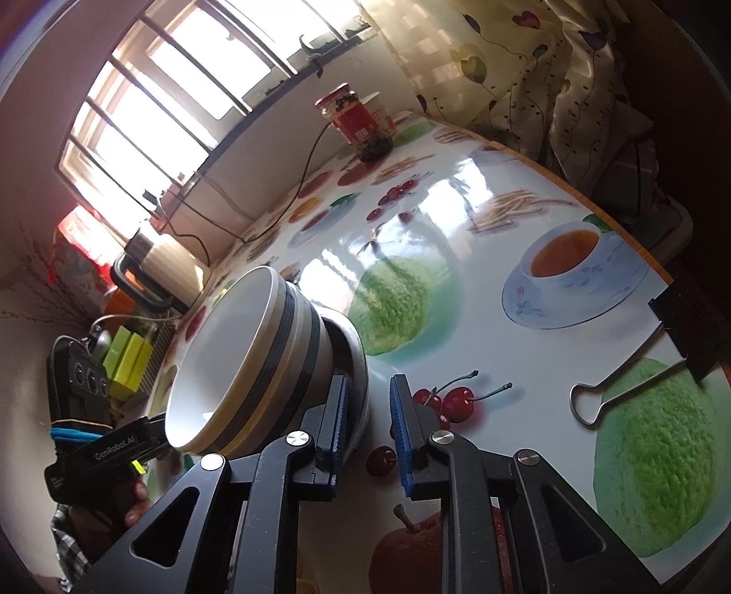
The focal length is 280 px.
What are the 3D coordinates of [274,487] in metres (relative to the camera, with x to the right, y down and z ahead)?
(-0.022, 0.043, 0.055)

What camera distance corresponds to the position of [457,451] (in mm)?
69

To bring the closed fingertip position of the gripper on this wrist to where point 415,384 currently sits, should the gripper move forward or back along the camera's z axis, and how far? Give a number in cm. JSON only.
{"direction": "forward", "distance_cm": 2.4}

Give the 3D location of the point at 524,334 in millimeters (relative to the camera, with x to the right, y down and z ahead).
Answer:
(82, 13, 128)

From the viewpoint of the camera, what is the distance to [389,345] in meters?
0.18

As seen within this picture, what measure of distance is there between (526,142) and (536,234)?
1.091ft

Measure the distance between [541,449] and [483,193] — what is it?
0.632 feet

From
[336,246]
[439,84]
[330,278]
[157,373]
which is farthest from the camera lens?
[157,373]

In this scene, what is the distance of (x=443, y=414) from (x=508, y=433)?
36 mm

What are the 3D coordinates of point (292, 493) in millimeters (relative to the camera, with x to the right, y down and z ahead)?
(-18, 47, 59)

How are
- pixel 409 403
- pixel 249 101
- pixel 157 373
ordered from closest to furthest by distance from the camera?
pixel 409 403
pixel 249 101
pixel 157 373

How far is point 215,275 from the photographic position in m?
0.62

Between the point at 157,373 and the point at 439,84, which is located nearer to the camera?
the point at 439,84

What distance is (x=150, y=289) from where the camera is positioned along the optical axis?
490 millimetres

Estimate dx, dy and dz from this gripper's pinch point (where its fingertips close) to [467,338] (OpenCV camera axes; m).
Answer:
(0.056, -0.020, 0.019)

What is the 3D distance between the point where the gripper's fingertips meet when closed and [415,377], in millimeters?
39

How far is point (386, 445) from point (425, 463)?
0.08 metres

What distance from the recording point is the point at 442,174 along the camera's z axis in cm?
26.0

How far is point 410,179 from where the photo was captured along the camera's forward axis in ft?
0.97

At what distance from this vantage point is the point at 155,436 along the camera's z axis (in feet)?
0.41

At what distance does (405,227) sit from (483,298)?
0.12 m

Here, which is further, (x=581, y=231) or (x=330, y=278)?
(x=330, y=278)

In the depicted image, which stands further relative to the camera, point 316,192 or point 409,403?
point 316,192

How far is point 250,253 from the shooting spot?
20.52 inches

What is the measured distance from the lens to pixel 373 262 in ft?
0.80

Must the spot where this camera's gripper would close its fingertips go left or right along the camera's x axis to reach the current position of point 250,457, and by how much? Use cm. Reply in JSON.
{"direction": "left", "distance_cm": 3.5}

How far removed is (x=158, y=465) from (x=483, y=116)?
2.645 feet
